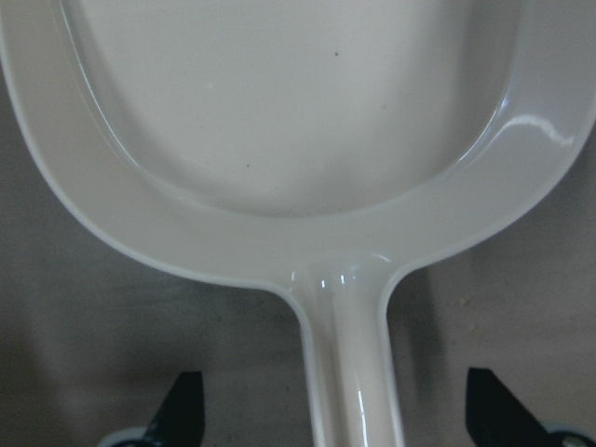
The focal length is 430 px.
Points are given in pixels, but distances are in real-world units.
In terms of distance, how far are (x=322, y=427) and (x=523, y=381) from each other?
0.134 m

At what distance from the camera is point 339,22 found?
0.197m

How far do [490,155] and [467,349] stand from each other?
10.0cm

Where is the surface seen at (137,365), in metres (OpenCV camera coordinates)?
(-0.084, 0.074, 0.225)

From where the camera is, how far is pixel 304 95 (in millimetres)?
202

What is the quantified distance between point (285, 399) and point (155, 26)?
19.4cm

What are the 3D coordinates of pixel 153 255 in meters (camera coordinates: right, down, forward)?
(-0.055, 0.012, 0.164)

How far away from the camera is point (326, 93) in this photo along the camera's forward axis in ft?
0.664

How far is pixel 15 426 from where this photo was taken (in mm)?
231

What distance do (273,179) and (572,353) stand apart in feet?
0.586

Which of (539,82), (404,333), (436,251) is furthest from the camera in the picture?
(404,333)

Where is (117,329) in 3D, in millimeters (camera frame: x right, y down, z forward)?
(-93, 54, 222)

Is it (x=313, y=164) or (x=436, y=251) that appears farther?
(x=313, y=164)

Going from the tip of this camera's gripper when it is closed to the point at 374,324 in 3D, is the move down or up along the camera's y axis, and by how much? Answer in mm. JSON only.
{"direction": "up", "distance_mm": 22}

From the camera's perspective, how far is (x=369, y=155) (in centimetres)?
20.6

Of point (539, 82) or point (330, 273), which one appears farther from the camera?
point (539, 82)

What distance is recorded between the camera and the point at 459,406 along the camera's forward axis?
22.8 cm

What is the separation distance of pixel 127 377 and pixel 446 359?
0.166 metres

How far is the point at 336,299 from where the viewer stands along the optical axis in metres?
0.156

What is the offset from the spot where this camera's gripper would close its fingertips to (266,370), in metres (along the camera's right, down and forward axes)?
(-0.029, 0.019, 0.065)

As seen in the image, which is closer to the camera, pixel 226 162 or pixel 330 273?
pixel 330 273

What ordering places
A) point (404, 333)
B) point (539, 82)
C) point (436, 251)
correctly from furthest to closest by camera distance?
point (404, 333) → point (539, 82) → point (436, 251)

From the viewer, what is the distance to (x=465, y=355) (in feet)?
0.734

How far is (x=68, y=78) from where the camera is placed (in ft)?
0.644

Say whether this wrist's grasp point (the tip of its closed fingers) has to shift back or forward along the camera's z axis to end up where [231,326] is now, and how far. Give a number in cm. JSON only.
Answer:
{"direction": "forward", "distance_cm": 6.1}

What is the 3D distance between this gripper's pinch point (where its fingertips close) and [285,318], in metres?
0.064

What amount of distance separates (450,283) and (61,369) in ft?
0.673
